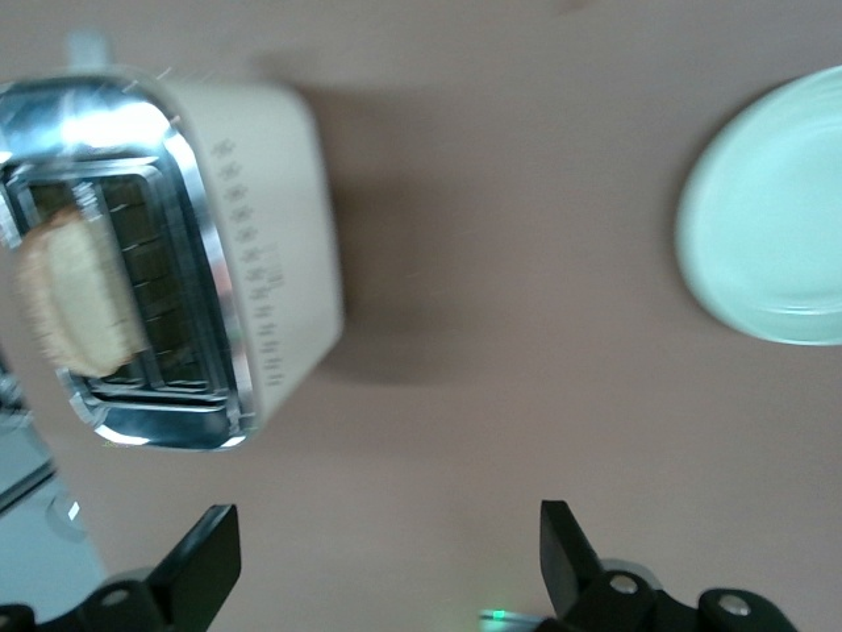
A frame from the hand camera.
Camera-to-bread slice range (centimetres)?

approx. 30.8 cm

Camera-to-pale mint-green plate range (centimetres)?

approx. 38.6 cm

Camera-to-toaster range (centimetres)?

approx. 28.5 cm

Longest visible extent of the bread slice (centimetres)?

approx. 9.7 cm

